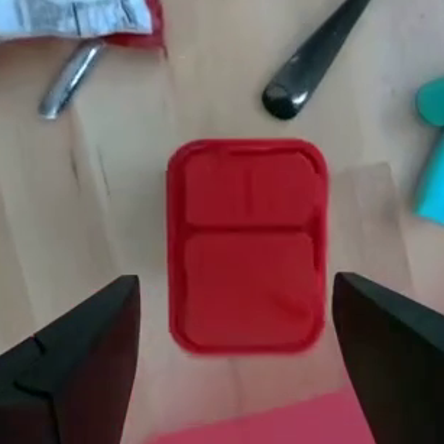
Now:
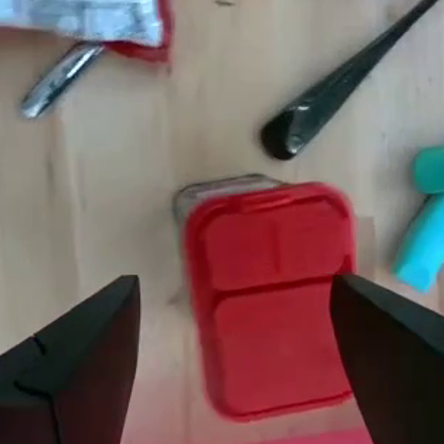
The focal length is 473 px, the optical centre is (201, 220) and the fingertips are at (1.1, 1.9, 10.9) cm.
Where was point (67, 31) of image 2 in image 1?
[66, 32]
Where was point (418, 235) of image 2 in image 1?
[436, 169]
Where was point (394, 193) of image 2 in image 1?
[405, 132]
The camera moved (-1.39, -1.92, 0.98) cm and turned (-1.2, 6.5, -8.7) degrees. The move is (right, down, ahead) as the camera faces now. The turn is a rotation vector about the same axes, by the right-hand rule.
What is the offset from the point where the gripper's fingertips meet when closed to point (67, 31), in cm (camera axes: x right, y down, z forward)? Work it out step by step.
Match in image 1: (66, 32)
Lens distortion: small
Corrected for the turn = (66, 32) rotated by (1.2, -6.5, 8.7) degrees = (37, -10)
Parallax in y = -10 - 31 = -41 px
Pixels from centre = -10 - 220 = -230 px
Depth = (focal length * move down - pixels from centre * move ahead) / parallax = (473 * (-1.92) - (-230) * 0.98) / (-41) = (-908.16 - (-225.4)) / (-41) = -682.76 / (-41) = 16.7 cm
Right of the camera = (x - centre x) * depth / focal length = (67 - 201) * 16.7 / 473 = -4.7 cm
Down from the camera = (y - centre y) * depth / focal length = (31 - 220) * 16.7 / 473 = -6.7 cm
Offset = (right, down, depth) - fingertips = (-4.7, -6.7, 16.7) - (1.1, 1.9, 10.9) = (-5.8, -8.6, 5.8) cm
Between the fingers? no
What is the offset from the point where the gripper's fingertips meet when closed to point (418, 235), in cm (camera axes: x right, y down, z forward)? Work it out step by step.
Match in image 1: (436, 169)
Lens distortion: small
Corrected for the turn = (436, 169) rotated by (1.2, -6.5, 8.7) degrees = (378, 192)
Parallax in y = 192 - 235 = -43 px
Pixels from centre = 192 - 220 = -28 px
Depth = (focal length * move down - pixels from centre * move ahead) / parallax = (473 * (-1.92) - (-28) * 0.98) / (-43) = (-908.16 - (-27.44)) / (-43) = -880.72 / (-43) = 20.5 cm
Right of the camera = (x - centre x) * depth / focal length = (418 - 201) * 20.5 / 473 = 9.4 cm
Down from the camera = (y - centre y) * depth / focal length = (235 - 220) * 20.5 / 473 = 0.7 cm
Offset = (right, down, depth) - fingertips = (9.4, 0.7, 20.5) - (1.1, 1.9, 10.9) = (8.3, -1.2, 9.6) cm
Between the fingers? no
